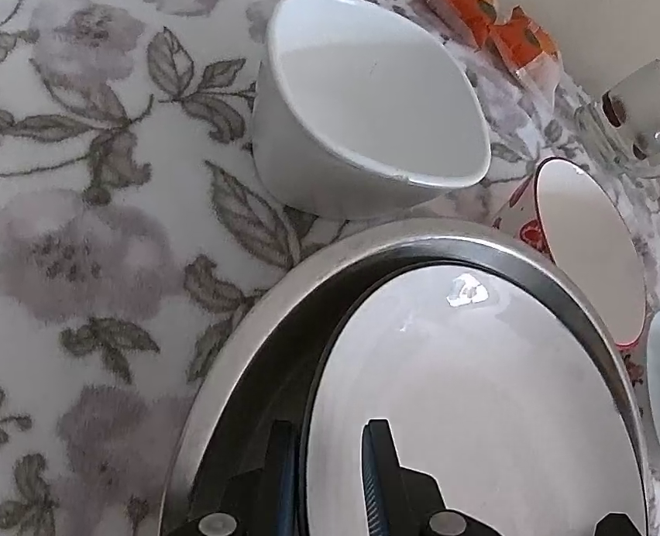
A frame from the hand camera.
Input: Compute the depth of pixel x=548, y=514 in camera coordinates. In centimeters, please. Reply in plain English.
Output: Somewhere near 17.4 cm.
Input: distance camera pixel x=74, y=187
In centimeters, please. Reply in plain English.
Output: Around 17.6 cm.
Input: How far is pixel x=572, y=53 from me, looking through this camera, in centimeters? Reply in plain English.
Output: That's 47.9 cm.
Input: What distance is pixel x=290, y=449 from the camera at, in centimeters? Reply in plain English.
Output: 10.6 cm.
